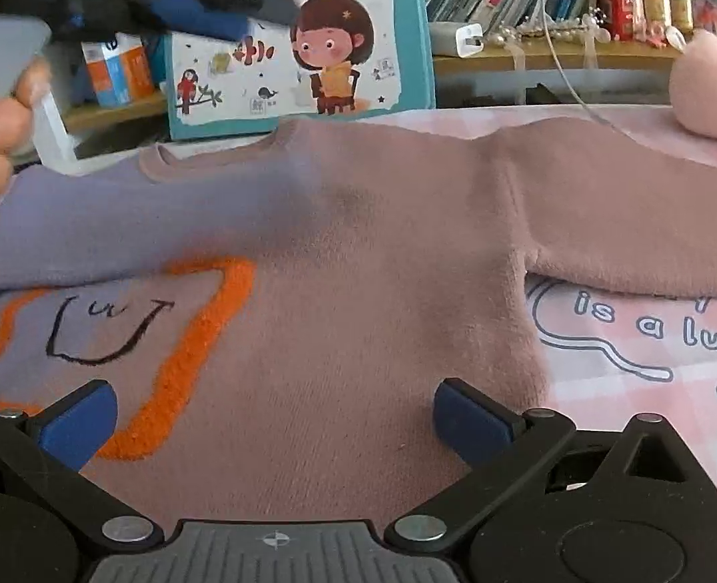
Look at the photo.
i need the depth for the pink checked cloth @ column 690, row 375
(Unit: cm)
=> Roughly 15.8 cm
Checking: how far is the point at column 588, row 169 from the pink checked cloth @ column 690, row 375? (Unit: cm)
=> Roughly 14.1 cm
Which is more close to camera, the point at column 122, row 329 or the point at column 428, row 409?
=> The point at column 428, row 409
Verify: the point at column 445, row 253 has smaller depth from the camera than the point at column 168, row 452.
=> Nope
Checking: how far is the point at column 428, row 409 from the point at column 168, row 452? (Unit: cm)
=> Roughly 8.8 cm
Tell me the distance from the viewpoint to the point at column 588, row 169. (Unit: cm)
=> Roughly 25.8 cm
